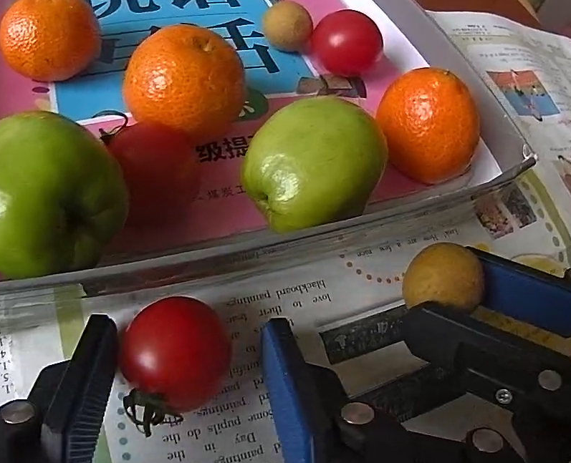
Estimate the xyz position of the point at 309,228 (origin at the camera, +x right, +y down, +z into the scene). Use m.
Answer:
(0.006, -0.001, 0.111)

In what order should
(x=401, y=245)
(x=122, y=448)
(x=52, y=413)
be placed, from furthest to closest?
(x=401, y=245)
(x=122, y=448)
(x=52, y=413)

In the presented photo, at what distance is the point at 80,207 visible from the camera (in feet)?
0.290

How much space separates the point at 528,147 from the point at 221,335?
0.470 ft

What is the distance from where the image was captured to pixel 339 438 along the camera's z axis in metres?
0.078

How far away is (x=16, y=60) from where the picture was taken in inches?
5.09

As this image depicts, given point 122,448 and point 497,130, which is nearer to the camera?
point 122,448

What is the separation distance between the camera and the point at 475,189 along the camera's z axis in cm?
14.1

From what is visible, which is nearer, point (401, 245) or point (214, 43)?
point (214, 43)

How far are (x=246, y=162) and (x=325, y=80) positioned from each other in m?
0.089

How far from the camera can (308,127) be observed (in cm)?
11.9

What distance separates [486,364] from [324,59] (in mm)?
139

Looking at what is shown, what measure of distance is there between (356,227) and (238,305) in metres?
0.046

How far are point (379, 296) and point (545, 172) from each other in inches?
6.12

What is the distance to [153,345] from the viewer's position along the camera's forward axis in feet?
0.329

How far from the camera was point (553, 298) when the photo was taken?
0.127 meters

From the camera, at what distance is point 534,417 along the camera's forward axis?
9.4 cm

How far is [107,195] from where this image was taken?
0.093m

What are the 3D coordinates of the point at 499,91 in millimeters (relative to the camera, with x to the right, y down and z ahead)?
(149, -90, 263)

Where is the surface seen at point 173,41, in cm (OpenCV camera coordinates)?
(-3.4, -6.0, 12.6)

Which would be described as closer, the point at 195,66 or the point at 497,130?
the point at 195,66

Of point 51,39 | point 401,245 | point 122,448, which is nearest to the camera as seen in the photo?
point 122,448
